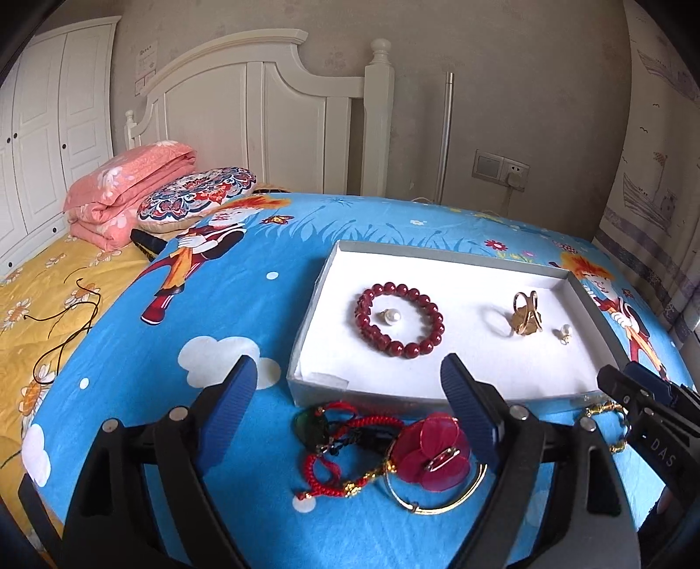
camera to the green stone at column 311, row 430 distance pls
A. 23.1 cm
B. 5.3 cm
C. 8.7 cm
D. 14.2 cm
D.
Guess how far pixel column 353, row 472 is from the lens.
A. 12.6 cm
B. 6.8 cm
A.
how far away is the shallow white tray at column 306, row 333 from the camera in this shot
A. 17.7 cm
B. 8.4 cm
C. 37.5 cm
A.
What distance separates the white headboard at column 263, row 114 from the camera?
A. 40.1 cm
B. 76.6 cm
B.
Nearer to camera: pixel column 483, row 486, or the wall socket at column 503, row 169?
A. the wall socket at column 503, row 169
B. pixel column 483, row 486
B.
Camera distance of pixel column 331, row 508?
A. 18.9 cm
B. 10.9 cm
B.
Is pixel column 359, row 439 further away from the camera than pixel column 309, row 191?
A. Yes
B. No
B.
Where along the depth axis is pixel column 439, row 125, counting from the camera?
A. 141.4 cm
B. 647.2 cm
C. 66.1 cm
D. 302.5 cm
C.
